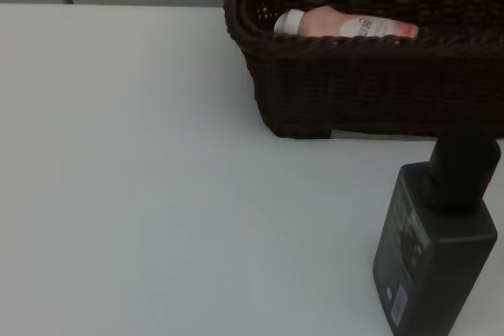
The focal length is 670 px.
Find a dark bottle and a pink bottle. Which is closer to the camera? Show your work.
Dark bottle: at (437, 238), depth ≈ 35.5 cm
Pink bottle: at (322, 21), depth ≈ 54.6 cm
Compare the depths: 35.5 < 54.6
Answer: dark bottle
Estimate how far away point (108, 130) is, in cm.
56.6
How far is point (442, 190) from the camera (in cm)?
35.4
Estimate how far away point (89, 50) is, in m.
0.64
